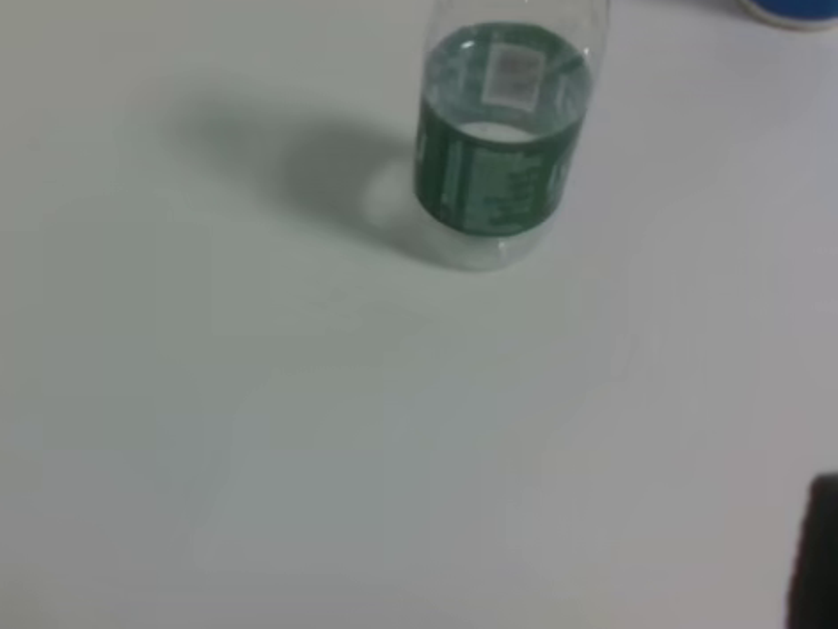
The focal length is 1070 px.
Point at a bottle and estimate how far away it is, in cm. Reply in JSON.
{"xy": [521, 22], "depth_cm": 34.1}
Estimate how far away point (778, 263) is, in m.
0.42
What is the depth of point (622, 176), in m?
0.45
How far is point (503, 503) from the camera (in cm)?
36.0
